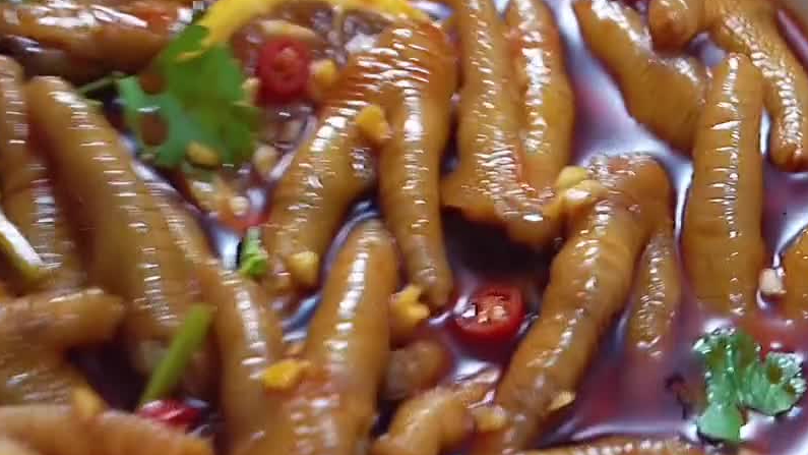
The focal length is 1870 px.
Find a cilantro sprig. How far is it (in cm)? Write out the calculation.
Location: (193, 102)
Edge pixels: (154, 59), (244, 158)
Apparent size = √((244 − 154)² + (158 − 59)²) = 134 px
Actual size ≈ 2.7 cm
Distance from the camera = focal length × actual size ÷ apparent size = 1870 × 2.7 ÷ 134 = 37.7 cm
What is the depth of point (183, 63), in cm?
37.2
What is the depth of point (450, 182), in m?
0.369
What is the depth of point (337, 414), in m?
0.320
